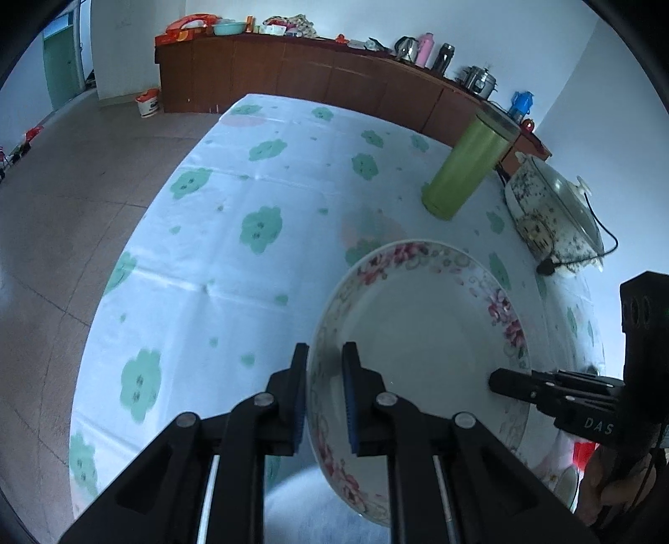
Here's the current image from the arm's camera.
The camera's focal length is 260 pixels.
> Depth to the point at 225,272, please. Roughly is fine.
approx. 236 mm
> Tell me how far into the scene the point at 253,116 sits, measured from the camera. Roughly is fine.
approx. 383 mm
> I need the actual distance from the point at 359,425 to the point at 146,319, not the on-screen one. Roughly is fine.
approx. 219 mm
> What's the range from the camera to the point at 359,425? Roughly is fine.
approx. 69 mm
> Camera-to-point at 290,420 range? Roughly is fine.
approx. 71 mm
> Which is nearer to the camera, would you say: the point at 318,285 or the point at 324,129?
the point at 318,285
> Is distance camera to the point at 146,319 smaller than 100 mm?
no
